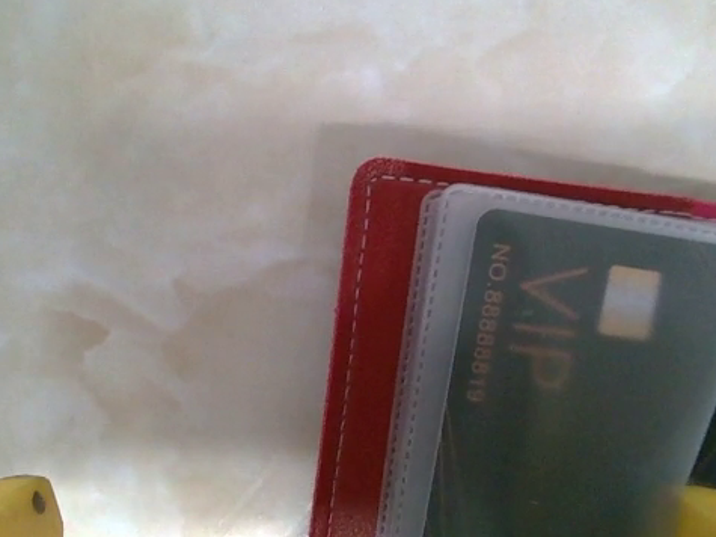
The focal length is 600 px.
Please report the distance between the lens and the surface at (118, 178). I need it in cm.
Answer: 11.4 cm.
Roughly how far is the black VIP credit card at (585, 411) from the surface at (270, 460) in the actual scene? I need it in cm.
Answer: 6.1 cm.
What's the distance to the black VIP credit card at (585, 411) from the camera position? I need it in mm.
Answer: 89 mm.
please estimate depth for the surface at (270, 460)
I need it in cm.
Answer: 11.6 cm.
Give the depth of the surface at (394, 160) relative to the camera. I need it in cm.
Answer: 11.1 cm.
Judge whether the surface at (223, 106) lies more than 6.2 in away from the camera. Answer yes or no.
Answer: No.
